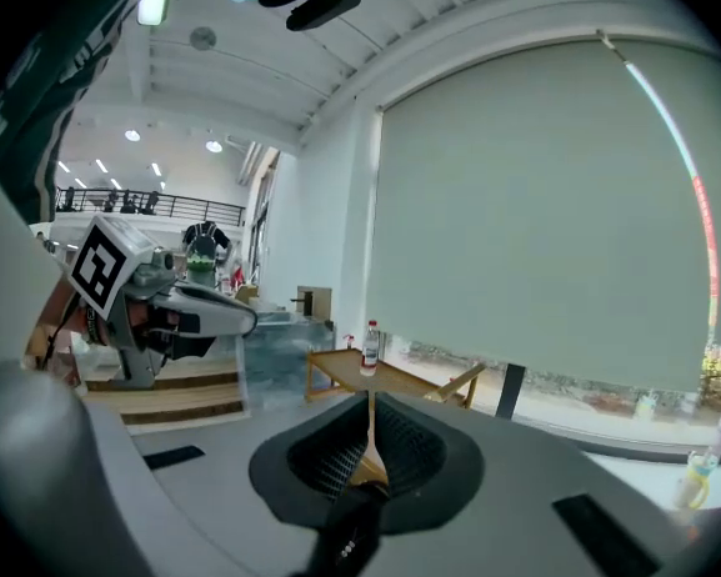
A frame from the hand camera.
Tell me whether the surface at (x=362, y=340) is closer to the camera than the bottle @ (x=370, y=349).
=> no
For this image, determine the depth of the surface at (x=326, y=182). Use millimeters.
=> 1512 mm
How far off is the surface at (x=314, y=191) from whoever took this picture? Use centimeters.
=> 167.5 cm
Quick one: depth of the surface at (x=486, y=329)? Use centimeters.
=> 73.4 cm
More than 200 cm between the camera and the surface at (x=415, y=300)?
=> no
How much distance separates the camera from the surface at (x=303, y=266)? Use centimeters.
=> 170.4 cm
